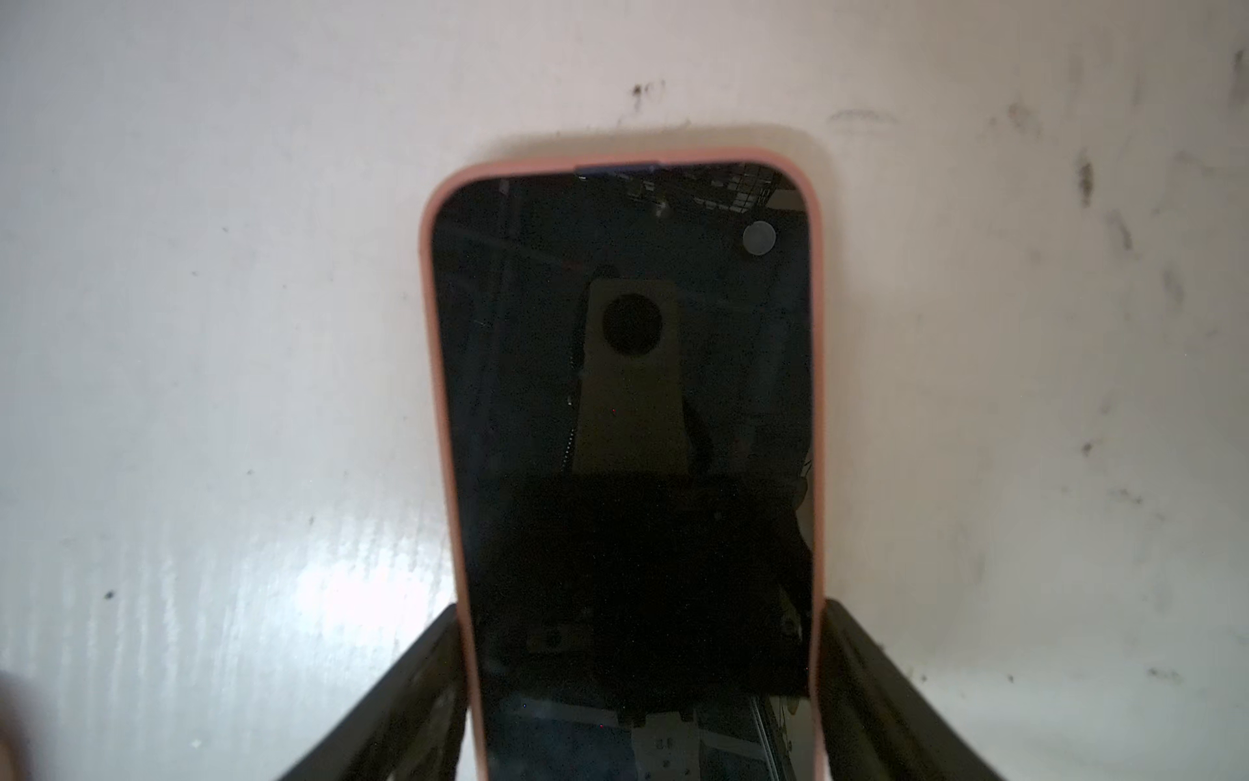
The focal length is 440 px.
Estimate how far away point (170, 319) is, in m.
0.087
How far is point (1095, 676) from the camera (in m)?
0.107
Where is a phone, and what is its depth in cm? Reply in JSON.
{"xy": [661, 424], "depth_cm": 8.3}
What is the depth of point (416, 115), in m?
0.085
